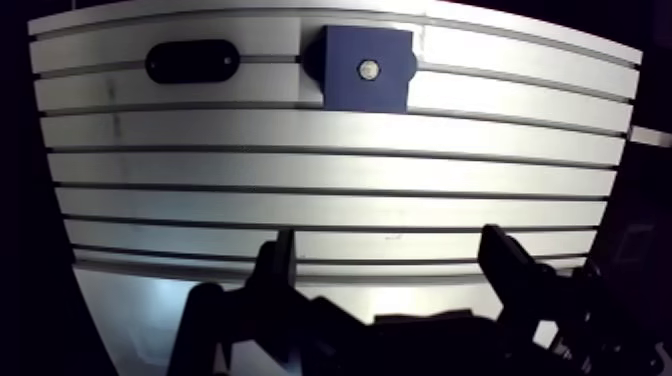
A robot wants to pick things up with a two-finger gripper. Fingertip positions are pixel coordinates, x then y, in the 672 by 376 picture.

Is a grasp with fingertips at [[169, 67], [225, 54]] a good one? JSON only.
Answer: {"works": false, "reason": "too_narrow"}

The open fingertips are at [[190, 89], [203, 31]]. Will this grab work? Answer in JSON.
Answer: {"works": true}

